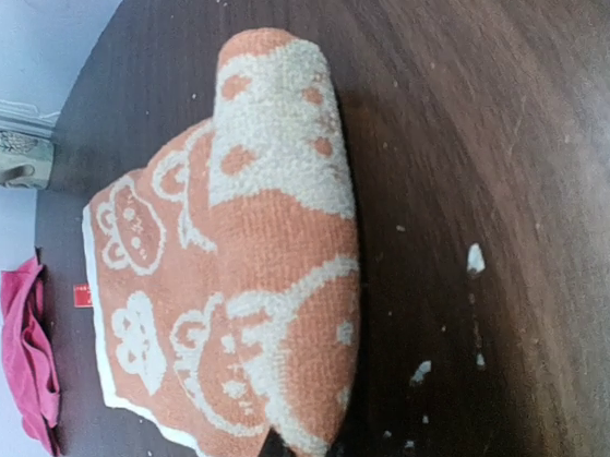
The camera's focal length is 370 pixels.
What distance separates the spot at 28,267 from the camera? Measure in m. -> 0.484
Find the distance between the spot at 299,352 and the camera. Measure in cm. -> 7.5
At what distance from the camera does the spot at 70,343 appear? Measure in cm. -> 30.9
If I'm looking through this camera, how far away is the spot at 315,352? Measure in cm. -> 7.5
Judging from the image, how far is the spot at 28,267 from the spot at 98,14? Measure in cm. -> 40.7
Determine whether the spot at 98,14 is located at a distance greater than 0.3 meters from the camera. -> yep
